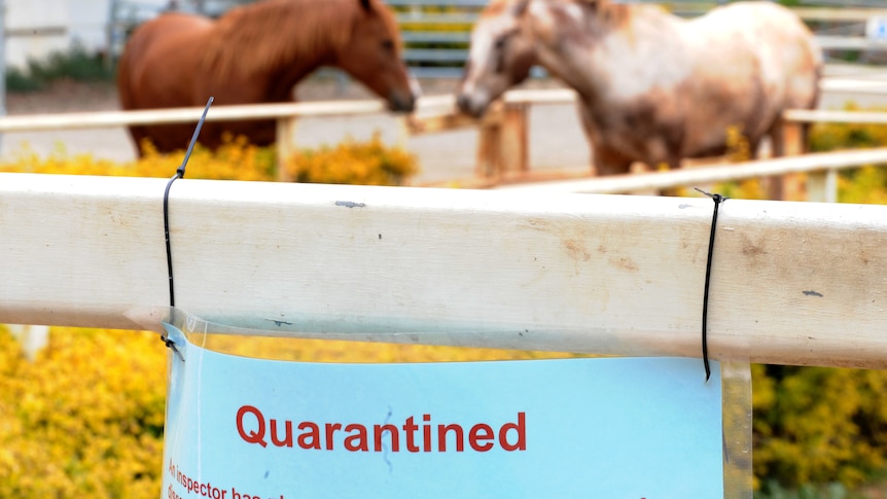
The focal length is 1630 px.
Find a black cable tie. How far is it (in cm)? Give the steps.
Pixel: (166, 202)
Edge pixels: (168, 346), (211, 97)
Apparent span = √((211 − 168)² + (346 − 97)²) = 253 px
True span ≈ 12.9 cm
Distance = focal length × true span / apparent span = 1630 × 12.9 / 253 = 83.1 cm
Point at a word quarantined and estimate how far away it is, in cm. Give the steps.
Pixel: (381, 434)
Edge pixels: (237, 430), (525, 438)
Apparent span = √((525 − 237)² + (438 − 430)²) = 288 px
True span ≈ 14.3 cm
Distance = focal length × true span / apparent span = 1630 × 14.3 / 288 = 80.9 cm
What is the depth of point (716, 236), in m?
0.811
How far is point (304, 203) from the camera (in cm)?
82.0
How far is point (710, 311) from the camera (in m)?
0.812
